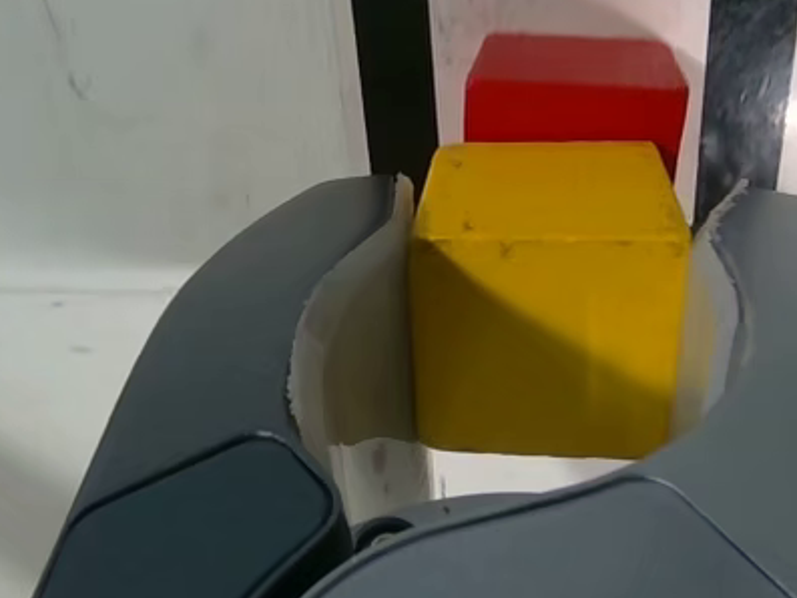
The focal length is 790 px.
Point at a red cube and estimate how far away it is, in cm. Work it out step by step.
Position in the image: (537, 87)
Opposite edges: (470, 75), (685, 113)
Apparent size = sqrt((685 - 470)**2 + (113 - 75)**2) = 218 px
Actual size ~ 4.0 cm
Distance = focal length * actual size / apparent size = 790 * 4.0 / 218 = 14.5 cm
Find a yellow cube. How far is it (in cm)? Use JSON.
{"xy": [551, 247], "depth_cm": 10.7}
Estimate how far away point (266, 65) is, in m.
0.193
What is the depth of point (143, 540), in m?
0.066
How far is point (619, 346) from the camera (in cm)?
11.0
